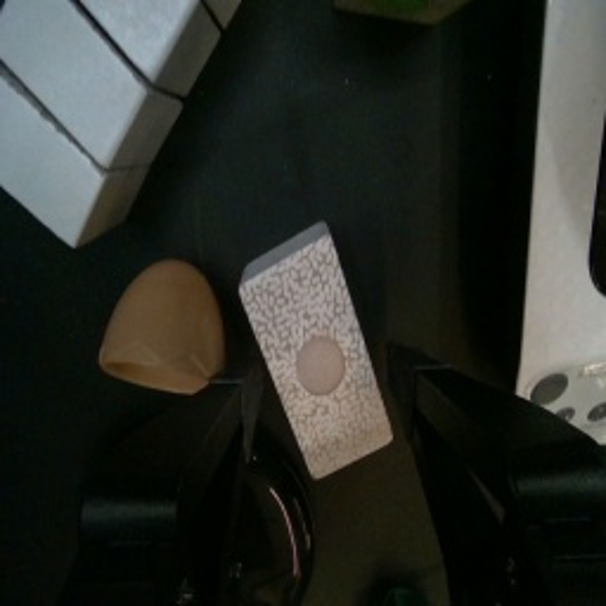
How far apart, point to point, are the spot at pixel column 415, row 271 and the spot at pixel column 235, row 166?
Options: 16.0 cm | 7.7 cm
7.7 cm
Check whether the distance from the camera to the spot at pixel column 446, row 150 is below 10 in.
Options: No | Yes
Yes
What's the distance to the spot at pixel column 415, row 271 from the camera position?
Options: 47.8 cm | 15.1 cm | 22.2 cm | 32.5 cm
15.1 cm
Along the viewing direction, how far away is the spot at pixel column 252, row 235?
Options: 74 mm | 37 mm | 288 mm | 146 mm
146 mm
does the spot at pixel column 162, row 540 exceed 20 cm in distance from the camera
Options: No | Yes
No
